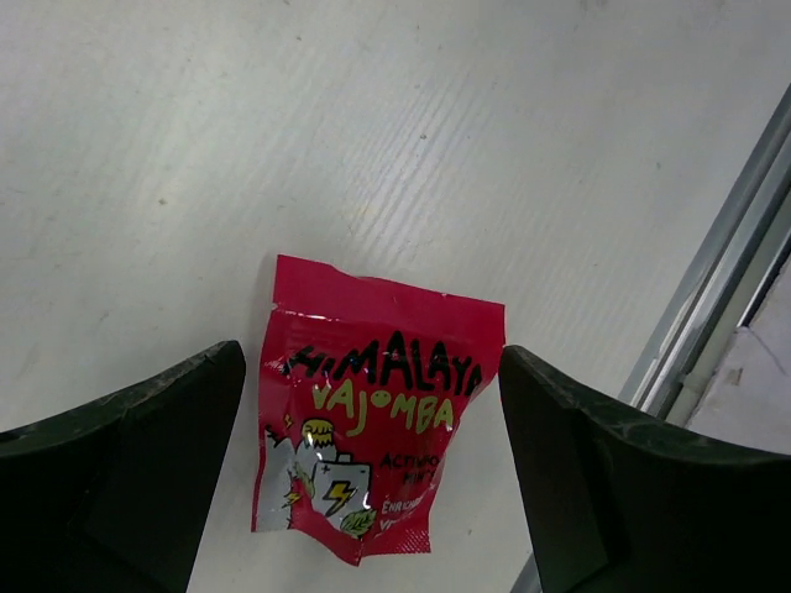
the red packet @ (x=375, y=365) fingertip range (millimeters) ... 12
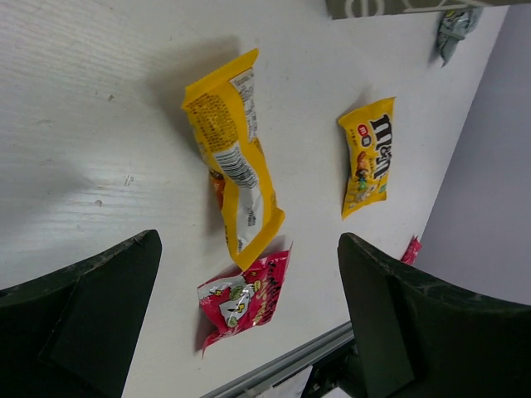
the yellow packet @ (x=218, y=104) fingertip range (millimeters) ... 77
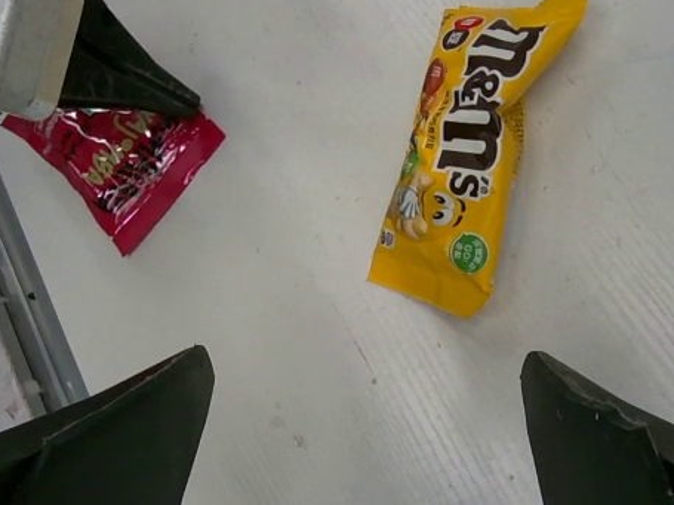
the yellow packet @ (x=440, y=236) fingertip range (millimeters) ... 99
